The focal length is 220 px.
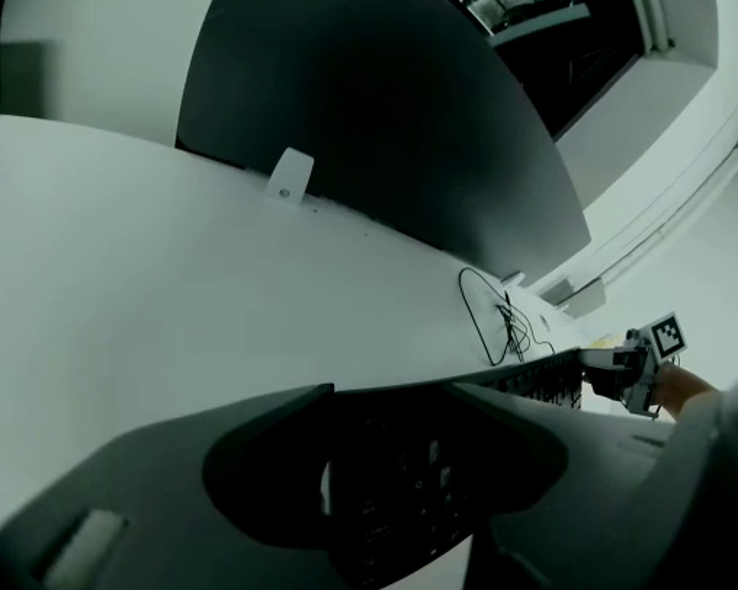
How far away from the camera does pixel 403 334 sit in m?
0.232

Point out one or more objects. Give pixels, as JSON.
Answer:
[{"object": "keyboard", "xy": [544, 381]}]

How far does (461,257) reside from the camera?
417 mm

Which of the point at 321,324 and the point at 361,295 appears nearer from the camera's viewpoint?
the point at 321,324

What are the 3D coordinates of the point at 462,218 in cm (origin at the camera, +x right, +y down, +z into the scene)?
(14.8, -12.1, 31.6)

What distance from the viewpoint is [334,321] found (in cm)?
19.7

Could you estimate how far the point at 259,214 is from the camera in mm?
209

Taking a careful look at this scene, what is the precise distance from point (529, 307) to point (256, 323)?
68.9 cm

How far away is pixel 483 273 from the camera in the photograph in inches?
18.19

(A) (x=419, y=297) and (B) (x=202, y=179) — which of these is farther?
(A) (x=419, y=297)

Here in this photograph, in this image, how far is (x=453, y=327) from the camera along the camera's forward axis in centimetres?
28.9

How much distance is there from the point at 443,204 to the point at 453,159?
0.071 metres

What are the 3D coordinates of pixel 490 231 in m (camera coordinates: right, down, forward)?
(0.217, -0.113, 0.348)

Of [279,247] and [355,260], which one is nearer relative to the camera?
[279,247]

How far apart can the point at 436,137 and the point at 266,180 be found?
0.207 metres

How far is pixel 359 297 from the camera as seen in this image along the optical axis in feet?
0.744

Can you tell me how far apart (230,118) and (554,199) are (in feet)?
1.564

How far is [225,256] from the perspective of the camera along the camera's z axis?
0.553 ft
